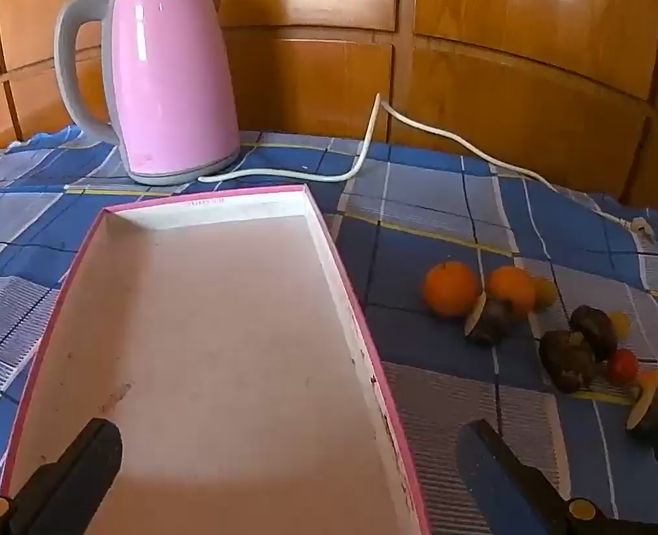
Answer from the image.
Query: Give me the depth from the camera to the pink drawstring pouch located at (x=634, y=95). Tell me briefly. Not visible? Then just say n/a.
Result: n/a
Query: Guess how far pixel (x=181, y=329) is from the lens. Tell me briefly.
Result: Pixel (x=181, y=329) has a depth from the camera of 0.243 meters.
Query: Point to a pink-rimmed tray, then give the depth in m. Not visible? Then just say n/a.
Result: (x=225, y=369), 0.220 meters
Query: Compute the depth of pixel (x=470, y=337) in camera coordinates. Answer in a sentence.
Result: From the viewpoint of this photo, pixel (x=470, y=337) is 0.262 meters away.
